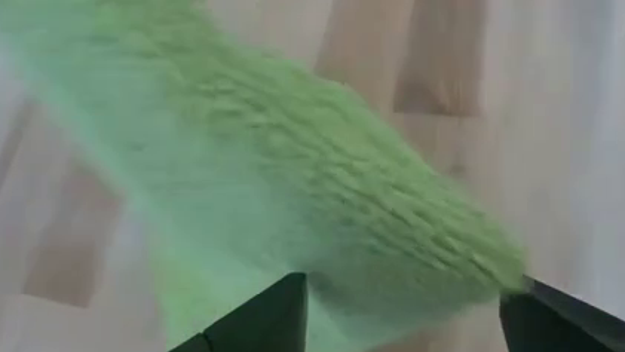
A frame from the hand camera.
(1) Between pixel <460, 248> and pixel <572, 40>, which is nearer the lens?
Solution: pixel <460, 248>
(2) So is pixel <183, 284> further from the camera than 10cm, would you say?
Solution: yep
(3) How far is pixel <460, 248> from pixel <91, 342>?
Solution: roughly 20cm
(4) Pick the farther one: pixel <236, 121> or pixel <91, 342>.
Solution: pixel <91, 342>
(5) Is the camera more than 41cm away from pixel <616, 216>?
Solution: nope
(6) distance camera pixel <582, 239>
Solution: roughly 17cm
